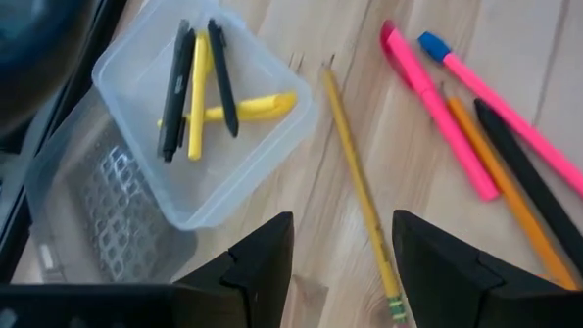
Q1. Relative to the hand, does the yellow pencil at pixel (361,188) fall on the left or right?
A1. With respect to the fingers, the yellow pencil at pixel (361,188) is located on the right.

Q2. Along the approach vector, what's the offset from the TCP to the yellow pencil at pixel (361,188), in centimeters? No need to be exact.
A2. Looking down the gripper's axis, the fingertips are behind the yellow pencil at pixel (361,188) by 9 cm.

